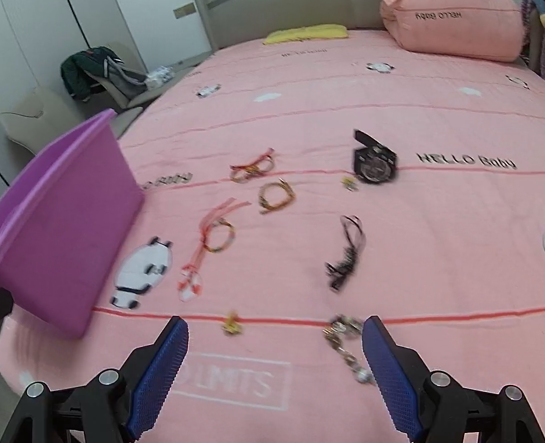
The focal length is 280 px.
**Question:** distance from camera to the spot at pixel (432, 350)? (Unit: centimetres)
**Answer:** Approx. 20.1cm

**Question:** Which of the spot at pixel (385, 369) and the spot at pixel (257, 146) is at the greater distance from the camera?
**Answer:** The spot at pixel (257, 146)

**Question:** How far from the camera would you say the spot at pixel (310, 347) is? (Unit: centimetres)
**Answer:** Approx. 23.6cm

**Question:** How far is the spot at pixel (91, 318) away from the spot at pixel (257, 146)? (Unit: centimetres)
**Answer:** Approx. 41.4cm

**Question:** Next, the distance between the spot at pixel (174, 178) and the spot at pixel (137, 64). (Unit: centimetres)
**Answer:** Approx. 154.2cm

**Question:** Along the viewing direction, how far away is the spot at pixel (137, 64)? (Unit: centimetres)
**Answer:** Approx. 147.6cm

